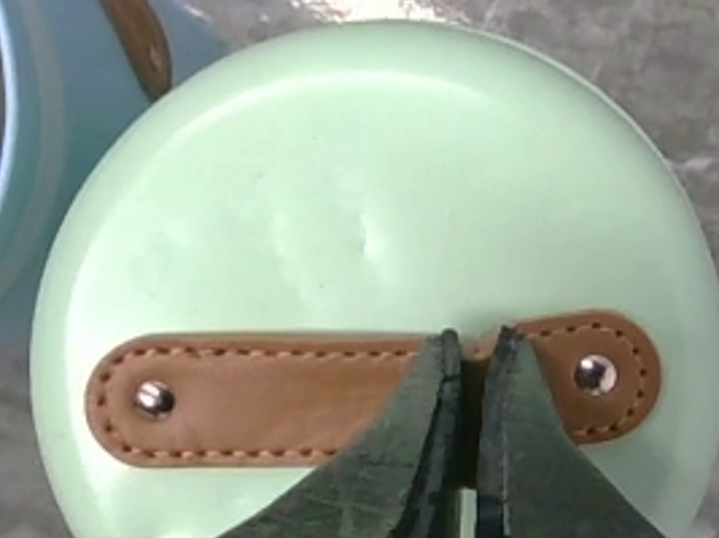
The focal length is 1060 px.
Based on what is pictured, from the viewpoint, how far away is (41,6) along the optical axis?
18.5 centimetres

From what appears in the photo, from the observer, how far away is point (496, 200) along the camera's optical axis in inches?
5.89

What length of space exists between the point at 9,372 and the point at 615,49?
0.688 feet

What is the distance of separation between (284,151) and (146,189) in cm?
2.1

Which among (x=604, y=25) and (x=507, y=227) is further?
(x=604, y=25)

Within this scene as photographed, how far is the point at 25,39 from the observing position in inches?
6.95

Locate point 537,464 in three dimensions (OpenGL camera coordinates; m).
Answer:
(0.016, -0.018, -0.095)

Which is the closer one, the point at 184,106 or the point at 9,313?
the point at 184,106

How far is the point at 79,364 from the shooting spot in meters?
0.165

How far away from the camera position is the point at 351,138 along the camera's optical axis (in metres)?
0.152

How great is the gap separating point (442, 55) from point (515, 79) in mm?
11

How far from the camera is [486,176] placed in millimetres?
149

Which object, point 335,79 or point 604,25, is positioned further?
point 604,25

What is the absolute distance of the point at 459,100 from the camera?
14.8 cm

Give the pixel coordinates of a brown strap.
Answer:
[214,394]

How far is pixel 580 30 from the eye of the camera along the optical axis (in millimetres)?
313

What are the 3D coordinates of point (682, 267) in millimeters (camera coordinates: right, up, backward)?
(47, 0, -149)

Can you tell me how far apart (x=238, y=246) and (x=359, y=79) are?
30 millimetres
